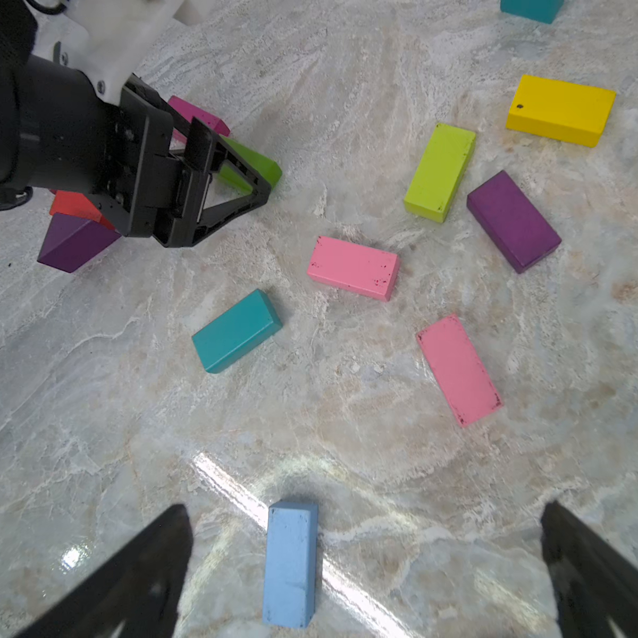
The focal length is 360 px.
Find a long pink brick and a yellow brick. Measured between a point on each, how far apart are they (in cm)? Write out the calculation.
Long pink brick: pixel (459, 370), depth ≈ 21.9 cm
Yellow brick: pixel (559, 109), depth ≈ 23.8 cm
Difference across the image ≈ 17.5 cm
Depth difference = 23.8 − 21.9 = 1.9 cm
Straight-line distance = √(difference across the image² + depth difference²) = √(17.5² + 1.9²) = 17.6 cm
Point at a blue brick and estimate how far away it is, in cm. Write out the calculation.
Position in the image: (289, 583)
Edges: (266, 563), (316, 566)
Size in the image = √((316 − 266)² + (566 − 563)²) = 50 px
Physical size ≈ 3.1 cm
Depth = focal length × physical size / size in the image = 360 × 3.1 / 50 = 22.3 cm
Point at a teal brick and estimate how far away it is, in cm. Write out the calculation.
Position in the image: (250, 322)
Edges: (200, 358), (272, 305)
Size in the image = √((272 − 200)² + (358 − 305)²) = 89 px
Physical size ≈ 6.3 cm
Depth = focal length × physical size / size in the image = 360 × 6.3 / 89 = 25.5 cm
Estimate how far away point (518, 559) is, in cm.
20.6
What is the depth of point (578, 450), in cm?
21.1
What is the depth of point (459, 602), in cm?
20.8
